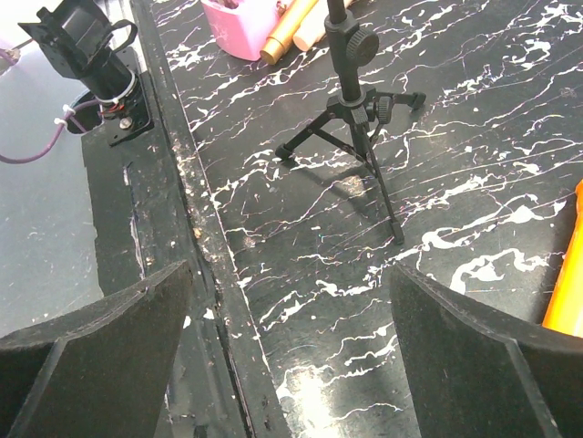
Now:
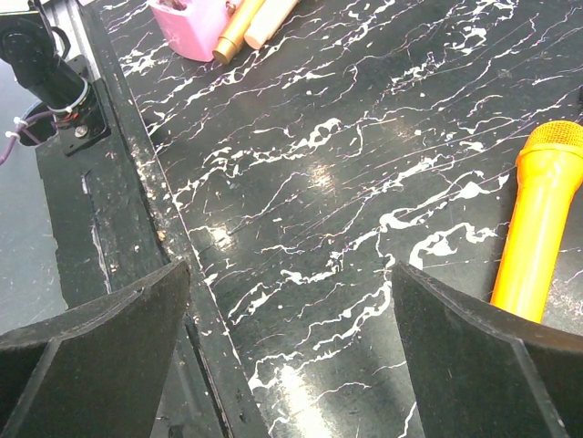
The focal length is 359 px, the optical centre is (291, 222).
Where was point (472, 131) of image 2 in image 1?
[527, 152]
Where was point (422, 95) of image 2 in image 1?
[475, 110]
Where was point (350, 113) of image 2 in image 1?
[397, 123]
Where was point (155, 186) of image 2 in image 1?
[194, 183]
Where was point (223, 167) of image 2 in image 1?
[263, 169]
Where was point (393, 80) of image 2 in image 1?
[446, 92]
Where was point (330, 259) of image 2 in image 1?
[367, 273]
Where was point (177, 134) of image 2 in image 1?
[219, 132]
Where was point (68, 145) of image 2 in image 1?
[113, 136]
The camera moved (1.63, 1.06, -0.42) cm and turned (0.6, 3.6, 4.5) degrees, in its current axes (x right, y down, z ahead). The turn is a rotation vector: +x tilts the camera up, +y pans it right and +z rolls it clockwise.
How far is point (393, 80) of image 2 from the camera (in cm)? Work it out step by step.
In image 1: (446, 92)
Lens distortion: small
Corrected for the turn = (446, 92) rotated by (-0.6, -3.6, -4.5) degrees = (409, 89)
Parallax in x = 409 - 393 = 16 px
Pixels from centre = 409 - 291 = 118 px
Depth = (focal length * move right - pixels from centre * move ahead) / parallax = (359 * 1.63 - 118 * (-0.42)) / 16 = (585.17 - (-49.56)) / 16 = 634.73 / 16 = 39.7 cm
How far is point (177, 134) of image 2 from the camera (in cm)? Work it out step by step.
In image 1: (219, 132)
Lens distortion: small
Corrected for the turn = (219, 132) rotated by (-0.6, -3.6, -4.5) degrees = (189, 142)
Parallax in x = 189 - 177 = 12 px
Pixels from centre = 189 - 291 = -102 px
Depth = (focal length * move right - pixels from centre * move ahead) / parallax = (359 * 1.63 - (-102) * (-0.42)) / 12 = (585.17 - 42.84) / 12 = 542.33 / 12 = 45.2 cm
